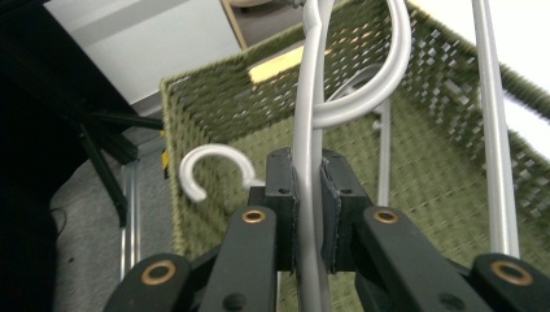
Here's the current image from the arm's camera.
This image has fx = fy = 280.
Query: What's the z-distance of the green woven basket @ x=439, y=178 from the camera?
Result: 27.2 centimetres
